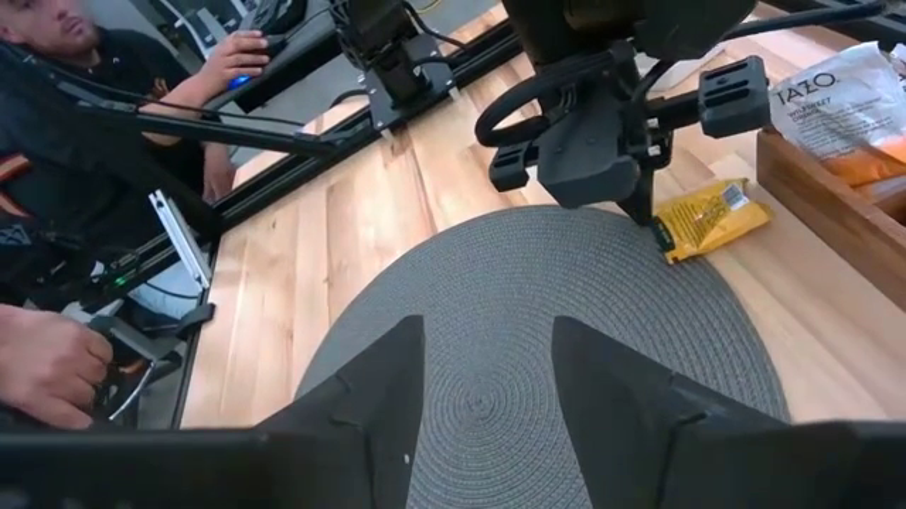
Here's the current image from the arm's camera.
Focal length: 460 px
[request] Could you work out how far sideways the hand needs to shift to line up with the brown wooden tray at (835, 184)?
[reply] right 210 mm
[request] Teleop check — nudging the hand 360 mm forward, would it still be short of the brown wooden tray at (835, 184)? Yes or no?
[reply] no
